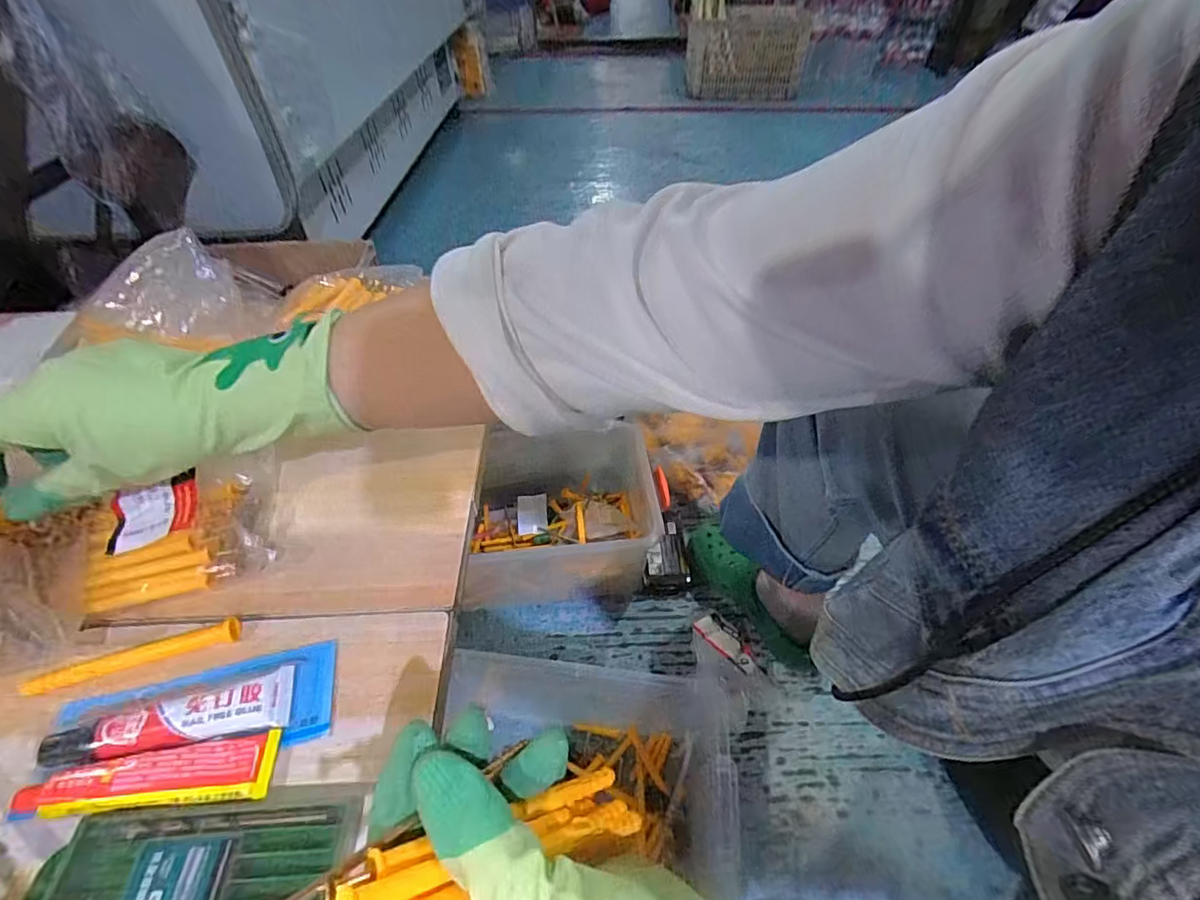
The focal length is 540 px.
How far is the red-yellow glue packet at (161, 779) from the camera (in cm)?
23.4
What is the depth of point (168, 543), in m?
0.31
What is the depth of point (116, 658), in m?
0.27
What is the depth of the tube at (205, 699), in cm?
25.7
